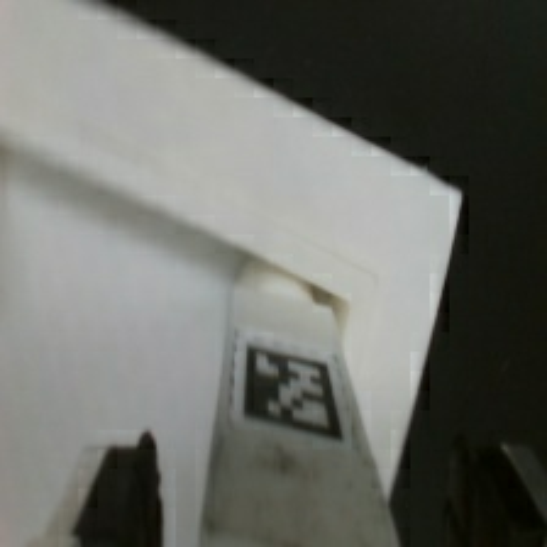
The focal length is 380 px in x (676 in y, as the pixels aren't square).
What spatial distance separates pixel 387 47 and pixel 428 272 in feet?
0.157

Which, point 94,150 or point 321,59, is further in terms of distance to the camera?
point 321,59

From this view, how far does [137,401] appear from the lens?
0.146 m

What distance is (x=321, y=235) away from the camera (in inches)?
4.61

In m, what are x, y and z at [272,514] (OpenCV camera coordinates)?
(-0.001, 0.023, 0.066)

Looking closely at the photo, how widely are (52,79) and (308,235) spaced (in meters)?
0.078

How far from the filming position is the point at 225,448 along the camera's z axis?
0.073 m

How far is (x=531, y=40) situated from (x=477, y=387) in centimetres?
7.8

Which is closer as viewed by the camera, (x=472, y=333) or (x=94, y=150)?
(x=94, y=150)

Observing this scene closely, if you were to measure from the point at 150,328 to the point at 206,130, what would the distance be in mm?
54

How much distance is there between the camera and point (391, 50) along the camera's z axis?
0.137m

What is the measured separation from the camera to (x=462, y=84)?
140 millimetres

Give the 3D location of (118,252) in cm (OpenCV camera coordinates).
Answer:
(-5.7, -0.3, 13.8)

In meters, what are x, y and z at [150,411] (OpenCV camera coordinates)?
(-0.048, 0.030, 0.145)

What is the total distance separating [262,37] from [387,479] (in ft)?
0.310

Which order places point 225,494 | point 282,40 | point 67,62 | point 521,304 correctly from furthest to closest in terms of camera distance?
point 521,304 → point 282,40 → point 67,62 → point 225,494

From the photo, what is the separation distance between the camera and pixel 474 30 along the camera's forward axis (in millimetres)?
138

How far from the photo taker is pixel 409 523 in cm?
16.9

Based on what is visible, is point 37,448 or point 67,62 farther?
point 37,448

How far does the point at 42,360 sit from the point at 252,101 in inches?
3.81

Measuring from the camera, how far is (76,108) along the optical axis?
0.112 metres

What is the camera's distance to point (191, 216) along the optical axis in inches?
4.56

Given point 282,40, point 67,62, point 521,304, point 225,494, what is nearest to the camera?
point 225,494
